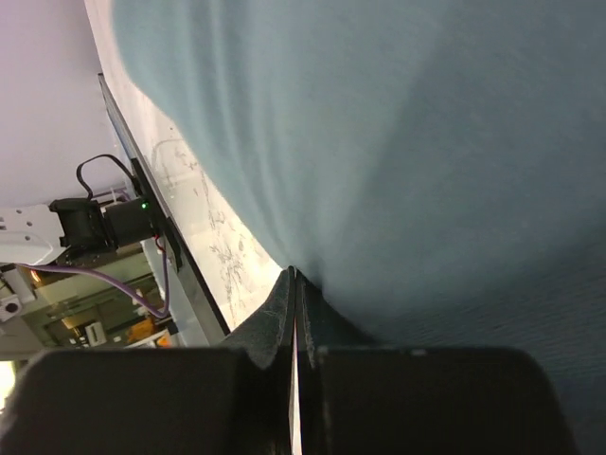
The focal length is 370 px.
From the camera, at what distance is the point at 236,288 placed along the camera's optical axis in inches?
12.30

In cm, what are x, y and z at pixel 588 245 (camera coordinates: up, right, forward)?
(-0.3, 4.8, 6.1)

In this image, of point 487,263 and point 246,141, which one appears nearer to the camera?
point 487,263

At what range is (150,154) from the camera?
0.47 metres

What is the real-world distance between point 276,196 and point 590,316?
3.97 inches

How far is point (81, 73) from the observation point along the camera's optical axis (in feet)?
2.16

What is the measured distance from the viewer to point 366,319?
0.12 metres

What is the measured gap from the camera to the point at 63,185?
80.3 centimetres

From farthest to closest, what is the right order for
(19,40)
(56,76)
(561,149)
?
(56,76)
(19,40)
(561,149)

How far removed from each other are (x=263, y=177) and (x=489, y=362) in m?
0.12

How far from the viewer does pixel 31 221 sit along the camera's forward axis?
1.414 ft

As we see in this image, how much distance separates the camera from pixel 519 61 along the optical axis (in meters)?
0.06

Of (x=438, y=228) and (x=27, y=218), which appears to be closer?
(x=438, y=228)

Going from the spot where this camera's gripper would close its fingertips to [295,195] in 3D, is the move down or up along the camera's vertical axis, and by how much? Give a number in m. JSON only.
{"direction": "up", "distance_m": 0.032}

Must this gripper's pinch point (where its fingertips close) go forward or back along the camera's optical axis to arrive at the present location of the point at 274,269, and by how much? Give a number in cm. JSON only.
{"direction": "forward", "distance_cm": 6.8}

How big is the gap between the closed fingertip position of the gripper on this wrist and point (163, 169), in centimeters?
32.1

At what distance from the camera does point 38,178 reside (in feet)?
2.50

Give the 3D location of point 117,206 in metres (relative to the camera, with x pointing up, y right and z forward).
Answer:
(0.032, -0.264, 0.531)

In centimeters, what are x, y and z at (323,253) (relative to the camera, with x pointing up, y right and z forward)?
(-0.8, 0.7, 12.5)

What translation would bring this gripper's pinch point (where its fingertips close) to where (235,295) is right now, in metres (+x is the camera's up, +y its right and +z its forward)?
(-0.037, -0.055, 0.171)

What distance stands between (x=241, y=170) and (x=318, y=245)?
0.161 ft

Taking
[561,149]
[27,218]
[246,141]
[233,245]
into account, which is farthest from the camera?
[27,218]

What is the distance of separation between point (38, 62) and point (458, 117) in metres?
0.76

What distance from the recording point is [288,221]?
0.453 feet

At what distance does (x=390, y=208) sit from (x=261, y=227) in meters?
0.07

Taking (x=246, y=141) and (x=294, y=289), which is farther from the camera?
(x=246, y=141)
